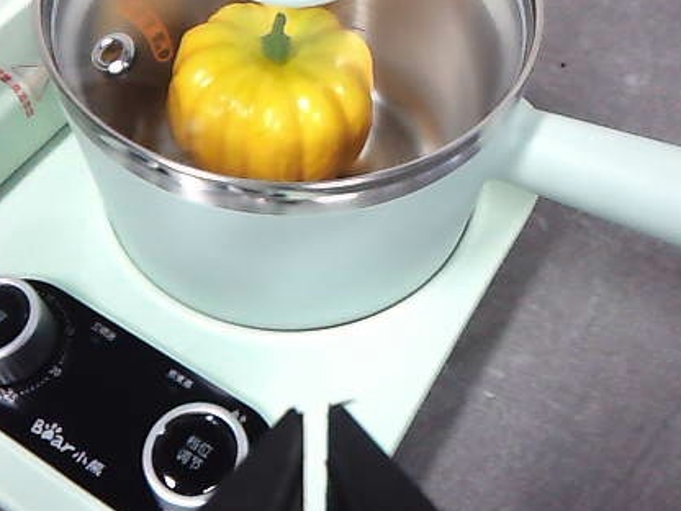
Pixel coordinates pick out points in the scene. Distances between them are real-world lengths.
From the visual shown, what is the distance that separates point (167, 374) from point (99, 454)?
35 mm

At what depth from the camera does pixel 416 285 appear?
279 mm

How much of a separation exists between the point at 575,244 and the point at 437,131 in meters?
0.12

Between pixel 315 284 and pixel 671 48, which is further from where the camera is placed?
pixel 671 48

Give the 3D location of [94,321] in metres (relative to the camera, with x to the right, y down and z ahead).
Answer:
(-0.090, 0.024, 0.267)

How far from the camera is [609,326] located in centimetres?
34.5

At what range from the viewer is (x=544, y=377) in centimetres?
33.0

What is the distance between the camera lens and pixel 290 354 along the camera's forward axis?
0.877 ft

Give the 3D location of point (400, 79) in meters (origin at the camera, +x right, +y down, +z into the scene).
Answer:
(0.023, -0.069, 0.291)

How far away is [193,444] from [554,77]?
11.91 inches

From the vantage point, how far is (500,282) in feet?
1.16

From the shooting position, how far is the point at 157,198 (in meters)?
0.22

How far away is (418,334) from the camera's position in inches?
10.81

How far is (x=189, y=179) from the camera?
0.20m

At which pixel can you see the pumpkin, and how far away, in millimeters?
(270,90), 260 millimeters

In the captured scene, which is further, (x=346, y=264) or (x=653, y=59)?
(x=653, y=59)

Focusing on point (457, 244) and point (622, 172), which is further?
point (457, 244)
